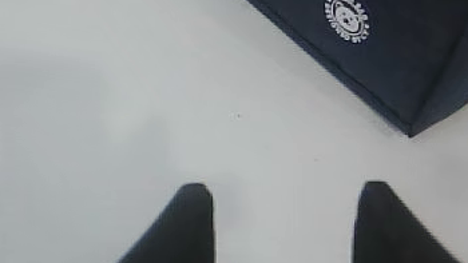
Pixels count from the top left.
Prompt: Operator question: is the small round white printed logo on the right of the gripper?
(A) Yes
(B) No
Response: (A) Yes

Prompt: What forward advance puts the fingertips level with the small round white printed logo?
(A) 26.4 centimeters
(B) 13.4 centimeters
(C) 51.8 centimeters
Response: (A) 26.4 centimeters

